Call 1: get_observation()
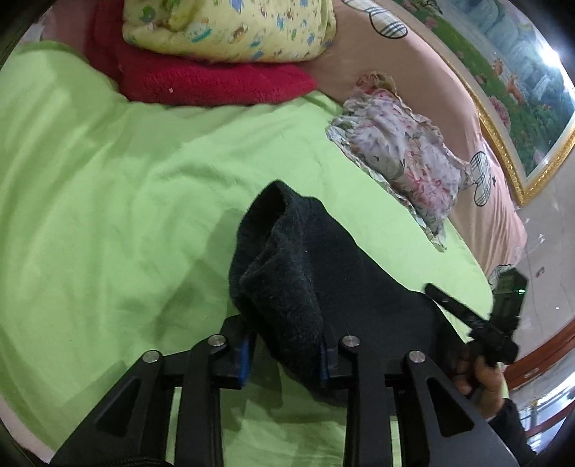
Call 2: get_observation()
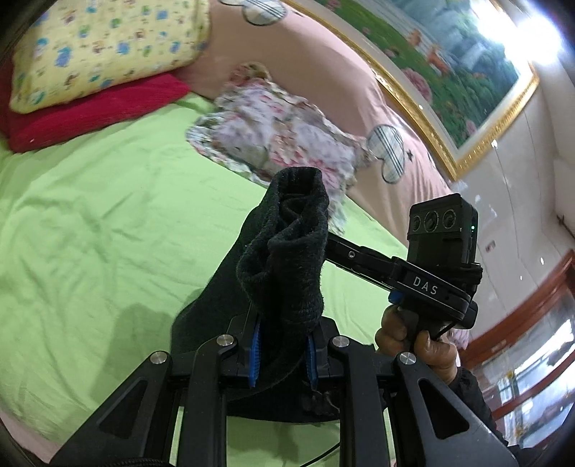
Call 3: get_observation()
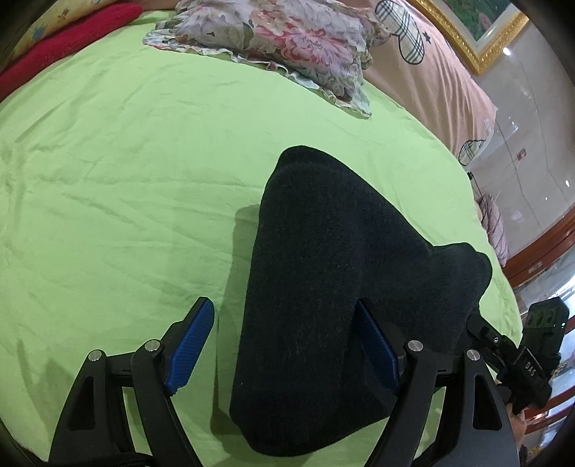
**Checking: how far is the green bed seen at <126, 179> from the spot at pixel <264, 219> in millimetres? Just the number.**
106

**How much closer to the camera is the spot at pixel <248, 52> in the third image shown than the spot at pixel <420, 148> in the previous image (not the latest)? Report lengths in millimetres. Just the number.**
455

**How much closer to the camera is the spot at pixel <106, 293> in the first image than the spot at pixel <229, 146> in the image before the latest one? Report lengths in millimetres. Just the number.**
391

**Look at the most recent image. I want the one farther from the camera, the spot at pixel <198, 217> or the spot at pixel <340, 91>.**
spot at pixel <340, 91>

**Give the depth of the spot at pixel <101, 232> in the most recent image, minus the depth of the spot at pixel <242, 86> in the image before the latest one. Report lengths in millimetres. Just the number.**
-396

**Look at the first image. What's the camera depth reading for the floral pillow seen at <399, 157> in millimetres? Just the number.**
453

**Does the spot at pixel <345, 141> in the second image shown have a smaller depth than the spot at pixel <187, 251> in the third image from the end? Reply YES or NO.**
NO.

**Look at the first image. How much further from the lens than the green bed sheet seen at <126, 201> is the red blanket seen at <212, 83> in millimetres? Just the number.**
98

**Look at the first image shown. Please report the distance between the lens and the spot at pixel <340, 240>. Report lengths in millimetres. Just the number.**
178

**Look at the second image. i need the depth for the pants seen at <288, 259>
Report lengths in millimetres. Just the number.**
76

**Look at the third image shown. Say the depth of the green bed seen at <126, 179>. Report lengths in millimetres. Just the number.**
125

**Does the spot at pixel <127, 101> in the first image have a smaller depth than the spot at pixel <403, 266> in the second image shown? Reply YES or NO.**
NO.

